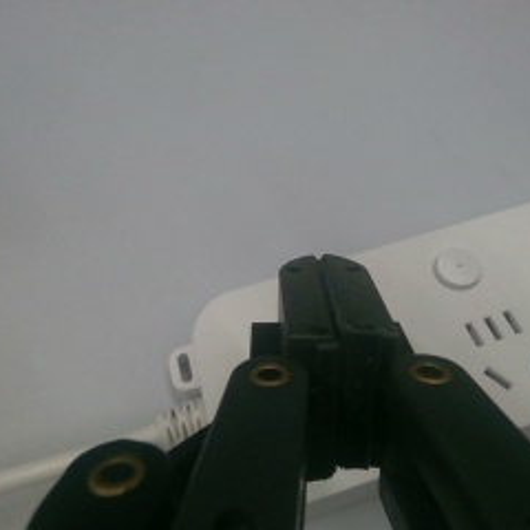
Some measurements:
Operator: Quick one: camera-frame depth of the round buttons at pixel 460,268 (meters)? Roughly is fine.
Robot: 0.15 meters.
